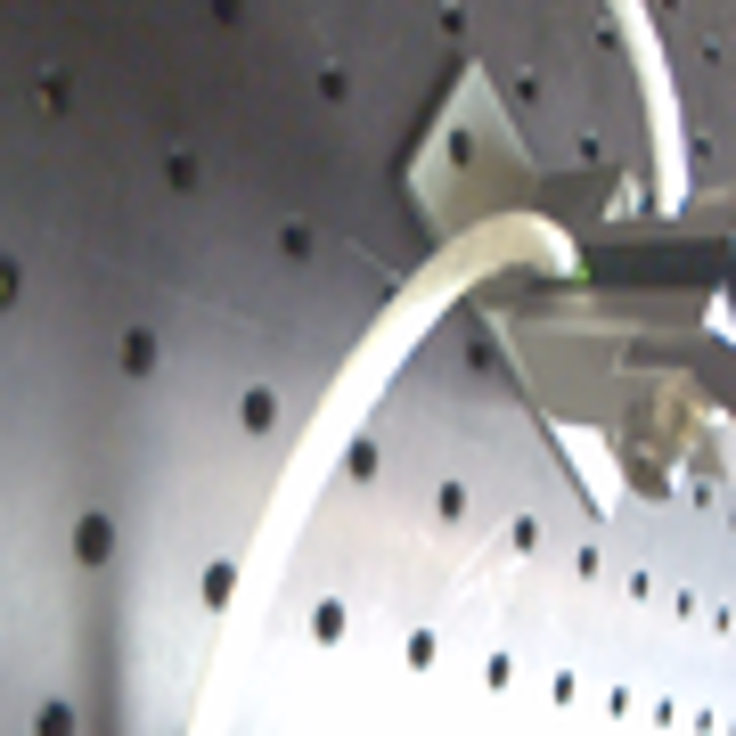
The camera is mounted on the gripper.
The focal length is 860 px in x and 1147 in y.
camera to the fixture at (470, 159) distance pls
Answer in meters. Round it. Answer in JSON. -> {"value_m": 0.18}
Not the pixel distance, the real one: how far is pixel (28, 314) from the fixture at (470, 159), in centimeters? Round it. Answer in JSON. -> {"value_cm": 10}
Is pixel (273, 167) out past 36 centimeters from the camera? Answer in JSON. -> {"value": false}
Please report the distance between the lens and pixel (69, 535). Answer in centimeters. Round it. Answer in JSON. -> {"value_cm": 13}
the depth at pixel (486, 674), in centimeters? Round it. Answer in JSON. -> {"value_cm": 19}
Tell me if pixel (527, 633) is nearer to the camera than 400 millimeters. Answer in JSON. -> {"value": true}
